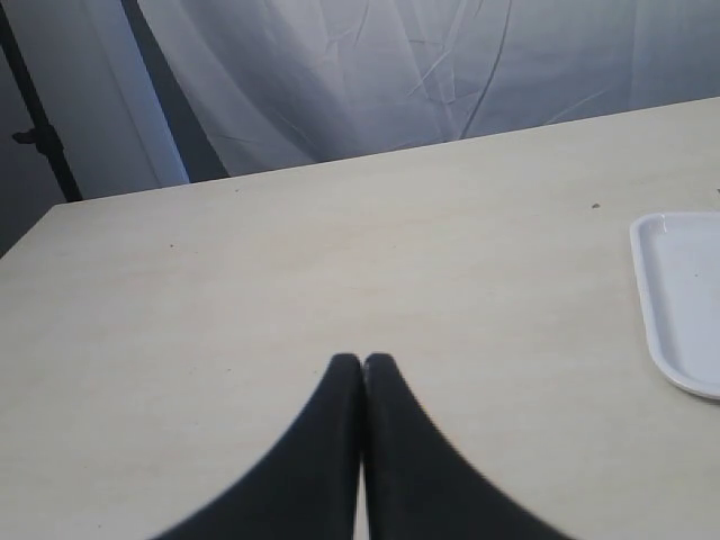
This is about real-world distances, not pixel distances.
[INFO] line length the spot at (522, 200) to the spot at (475, 235): 2.8 inches
[INFO] the spot at (273, 35) z distance from camera: 29.9 inches
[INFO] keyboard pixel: not in view
[INFO] the tray distance from lens: 14.5 inches
